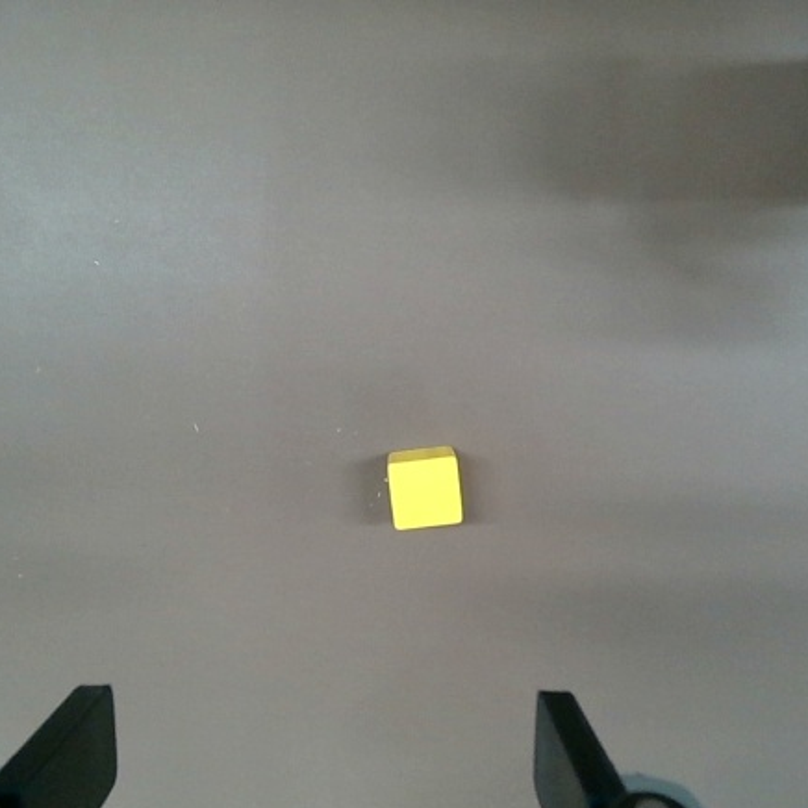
Q1. Is the yellow block beyond where the jaws end up after a 50 centimetres advance along their pointing direction?
A1. Nope.

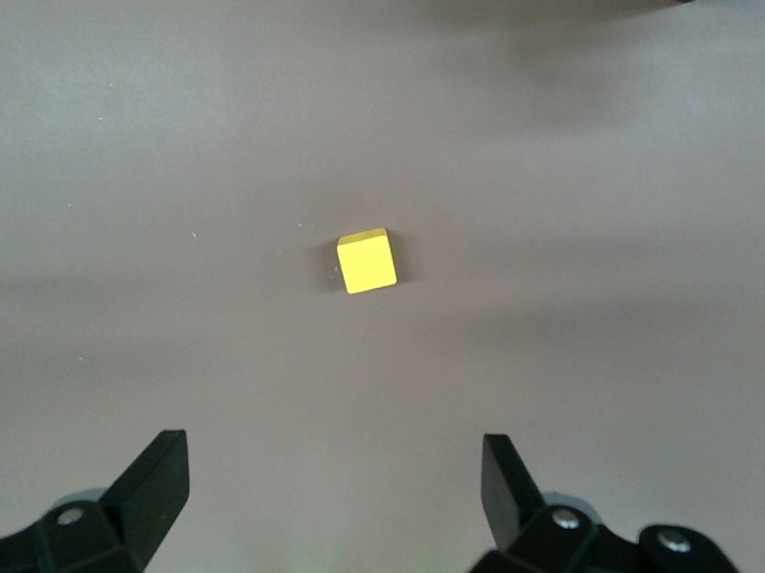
Q2. Is the yellow block beyond where the jaws end up after a 10 centimetres advance along their pointing direction?
A2. Yep.

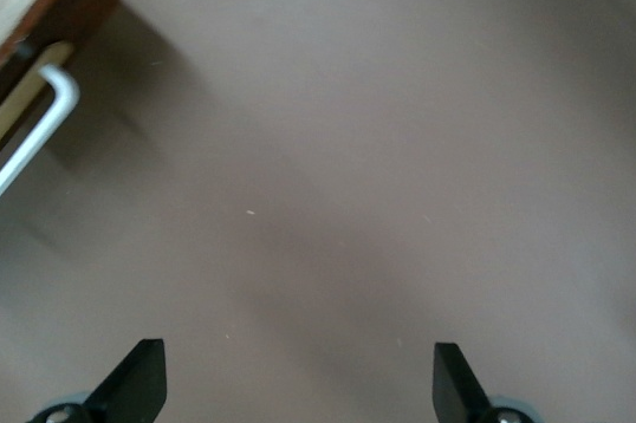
Q3. Is the white handle beyond where the jaws end up after a 50 centimetres advance along their pointing direction?
A3. Nope.

